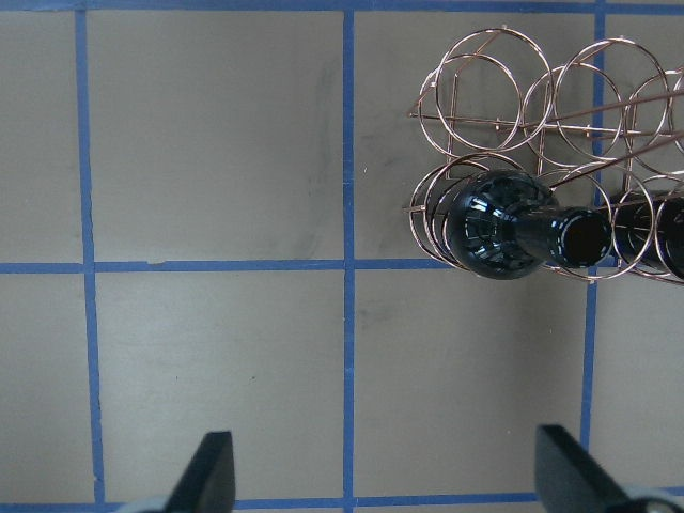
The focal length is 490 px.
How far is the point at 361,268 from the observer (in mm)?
474

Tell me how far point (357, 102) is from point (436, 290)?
7.62 inches

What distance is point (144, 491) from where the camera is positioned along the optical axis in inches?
19.11

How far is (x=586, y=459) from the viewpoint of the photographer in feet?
0.400

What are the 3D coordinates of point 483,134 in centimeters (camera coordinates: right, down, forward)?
(12.8, -11.3, 46.8)

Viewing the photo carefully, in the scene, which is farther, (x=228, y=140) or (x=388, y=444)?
(x=388, y=444)

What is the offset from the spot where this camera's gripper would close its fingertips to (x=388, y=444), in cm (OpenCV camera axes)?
(2.9, 12.9, 33.0)

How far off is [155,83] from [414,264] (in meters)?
0.293

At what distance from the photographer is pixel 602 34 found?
46.4 centimetres

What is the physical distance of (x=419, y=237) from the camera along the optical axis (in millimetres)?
472

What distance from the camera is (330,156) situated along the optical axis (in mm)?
464

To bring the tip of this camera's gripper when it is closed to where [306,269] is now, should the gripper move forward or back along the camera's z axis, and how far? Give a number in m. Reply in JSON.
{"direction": "forward", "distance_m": 0.313}

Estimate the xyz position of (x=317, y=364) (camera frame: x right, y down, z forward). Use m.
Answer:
(-0.030, 0.109, 0.481)

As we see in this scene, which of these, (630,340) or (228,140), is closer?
(228,140)

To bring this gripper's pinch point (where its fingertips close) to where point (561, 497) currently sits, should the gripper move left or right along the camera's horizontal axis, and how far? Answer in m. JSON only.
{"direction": "right", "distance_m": 0.044}

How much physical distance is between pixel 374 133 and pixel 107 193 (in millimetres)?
255

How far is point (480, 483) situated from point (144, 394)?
0.344 metres

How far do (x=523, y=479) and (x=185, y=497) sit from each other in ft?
1.561

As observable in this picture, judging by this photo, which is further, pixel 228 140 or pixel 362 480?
pixel 362 480

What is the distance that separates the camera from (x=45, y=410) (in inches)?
18.69

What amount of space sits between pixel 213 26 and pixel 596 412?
525mm

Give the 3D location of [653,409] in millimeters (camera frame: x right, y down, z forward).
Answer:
(308, 158, 497)

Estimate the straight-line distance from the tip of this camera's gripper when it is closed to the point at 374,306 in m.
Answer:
0.318

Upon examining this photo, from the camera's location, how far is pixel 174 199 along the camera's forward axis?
462mm

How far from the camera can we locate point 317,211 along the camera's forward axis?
0.468 m
